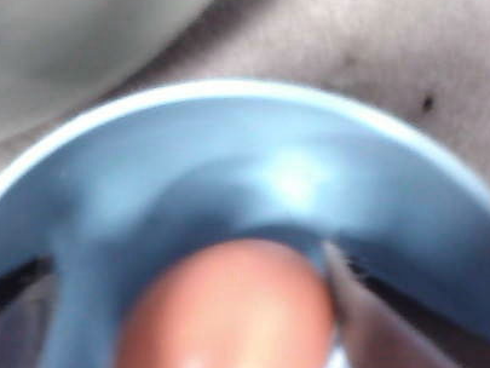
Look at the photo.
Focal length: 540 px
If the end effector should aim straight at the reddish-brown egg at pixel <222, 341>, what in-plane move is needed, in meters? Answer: Right: 0.006 meters, down: 0.002 meters.
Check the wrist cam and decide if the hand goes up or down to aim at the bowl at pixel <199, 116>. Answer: Up.
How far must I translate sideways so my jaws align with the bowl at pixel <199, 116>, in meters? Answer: Right: 0.001 meters.
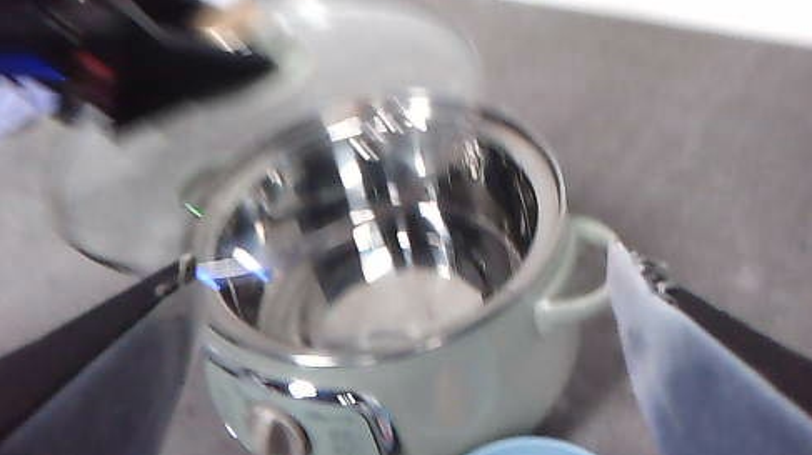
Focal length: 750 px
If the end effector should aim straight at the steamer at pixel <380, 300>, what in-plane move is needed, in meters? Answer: Left: 0.021 meters, down: 0.239 meters.
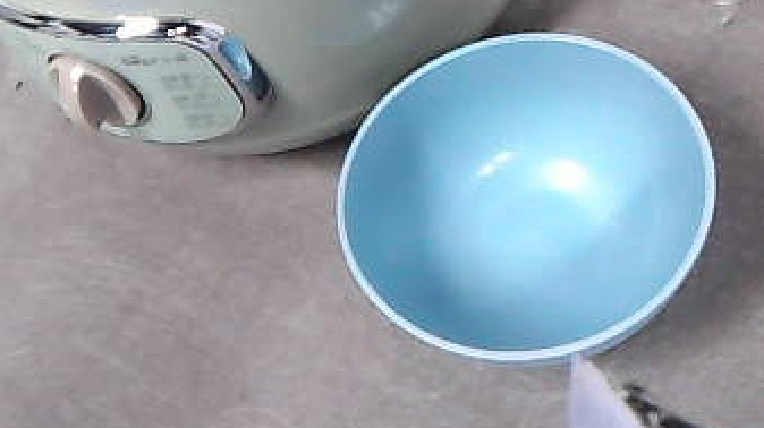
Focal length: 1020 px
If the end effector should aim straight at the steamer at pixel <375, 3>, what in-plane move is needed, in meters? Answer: Right: 0.049 meters, up: 0.010 meters.
